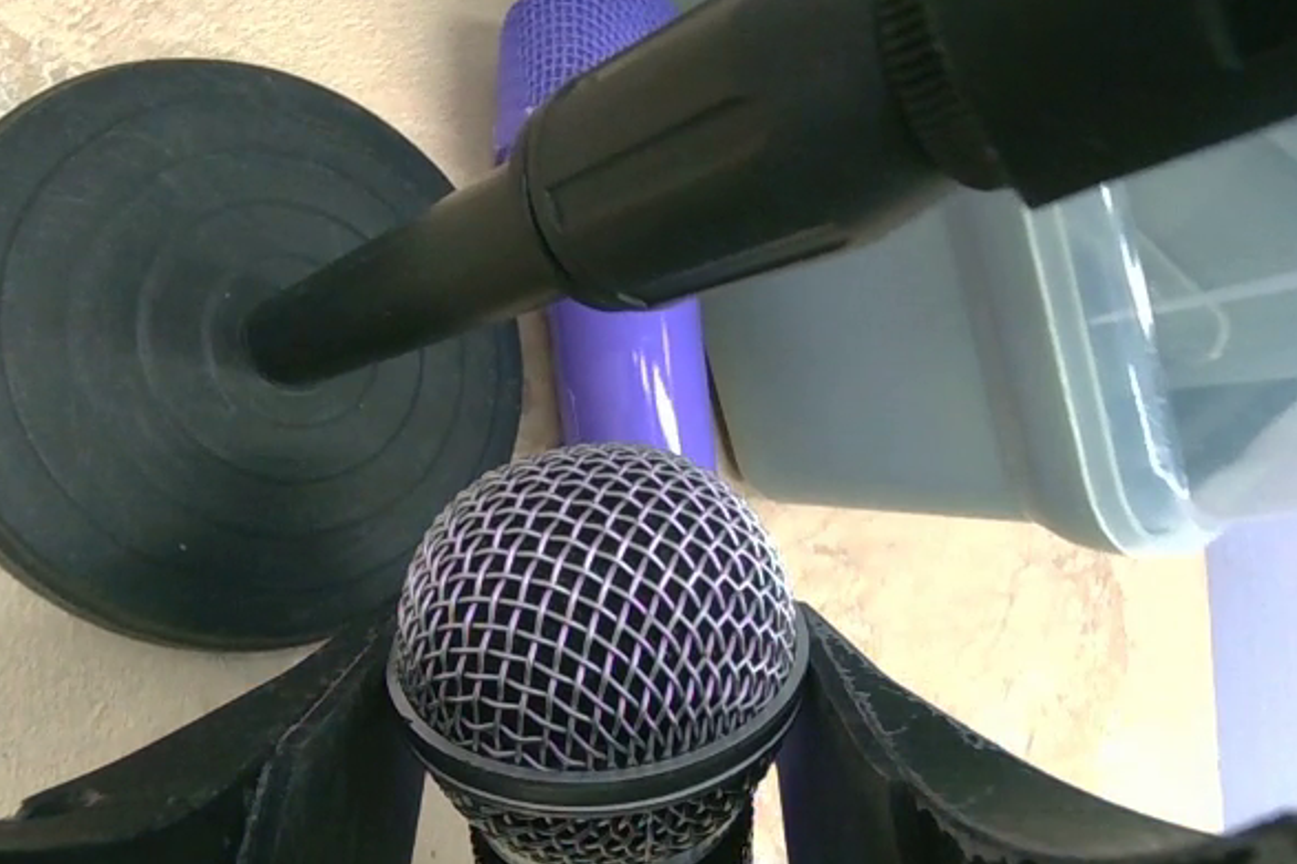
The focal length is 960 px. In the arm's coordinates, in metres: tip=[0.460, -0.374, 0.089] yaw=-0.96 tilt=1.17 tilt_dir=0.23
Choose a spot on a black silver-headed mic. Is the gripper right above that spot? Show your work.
Black silver-headed mic: pixel (597, 626)
Where the gripper would land: (607, 615)
Error right in the picture ≈ -0.031 m
Error up in the picture ≈ -0.003 m
Picture right, in the arm's axes = (cos(yaw), sin(yaw)) = (cos(-0.96), sin(-0.96)) = (0.574, -0.819)
Picture up, in the arm's axes = (-sin(yaw), cos(yaw)) = (0.819, 0.574)
Move = error right * picture right + error up * picture up = -0.031 * (0.574, -0.819) + (-0.003) * (0.819, 0.574) = (-0.020, 0.024) m
Target = tip + move = (0.460, -0.374) + (-0.020, 0.024) = (0.440, -0.350) m
Distance to move = sqrt((-0.020)^2 + 0.024^2) = 0.031 m
Lined up (within 0.02 m)? 0.031 >= 0.02, so no
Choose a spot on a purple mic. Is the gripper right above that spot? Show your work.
Purple mic: pixel (630, 376)
Where the gripper would land: (607, 615)
Error right in the picture ≈ 0.033 m
Error up in the picture ≈ 0.051 m
Picture right, in the arm's axes = (cos(yaw), sin(yaw)) = (cos(-0.96), sin(-0.96)) = (0.574, -0.819)
Picture up, in the arm's axes = (-sin(yaw), cos(yaw)) = (0.819, 0.574)
Move = error right * picture right + error up * picture up = 0.033 * (0.574, -0.819) + 0.051 * (0.819, 0.574) = (0.061, 0.002) m
Target = tip + move = (0.460, -0.374) + (0.061, 0.002) = (0.521, -0.372) m
Distance to move = sqrt(0.061^2 + 0.002^2) = 0.061 m
Lined up (within 0.02 m)? 0.061 >= 0.02, so no
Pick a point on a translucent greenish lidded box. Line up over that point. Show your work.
Translucent greenish lidded box: pixel (1253, 299)
Where the gripper would land: (607, 615)
Error right in the picture ≈ 0.079 m
Error up in the picture ≈ 0.052 m
Picture right, in the arm's axes = (cos(yaw), sin(yaw)) = (cos(-0.96), sin(-0.96)) = (0.574, -0.819)
Picture up, in the arm's axes = (-sin(yaw), cos(yaw)) = (0.819, 0.574)
Move = error right * picture right + error up * picture up = 0.079 * (0.574, -0.819) + 0.052 * (0.819, 0.574) = (0.088, -0.035) m
Target = tip + move = (0.460, -0.374) + (0.088, -0.035) = (0.548, -0.409) m
Distance to move = sqrt(0.088^2 + (-0.035)^2) = 0.095 m
Lined up before the move (within 0.02 m)? 0.095 >= 0.02, so no
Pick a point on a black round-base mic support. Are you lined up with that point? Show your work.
Black round-base mic support: pixel (204, 343)
Where the gripper would land: (607, 615)
Error right in the picture ≈ -0.049 m
Error up in the picture ≈ 0.044 m
Picture right, in the arm's axes = (cos(yaw), sin(yaw)) = (cos(-0.96), sin(-0.96)) = (0.574, -0.819)
Picture up, in the arm's axes = (-sin(yaw), cos(yaw)) = (0.819, 0.574)
Move = error right * picture right + error up * picture up = -0.049 * (0.574, -0.819) + 0.044 * (0.819, 0.574) = (0.008, 0.065) m
Target = tip + move = (0.460, -0.374) + (0.008, 0.065) = (0.468, -0.309) m
Distance to move = sqrt(0.008^2 + 0.065^2) = 0.065 m
Lined up (within 0.02 m)? 0.065 >= 0.02, so no
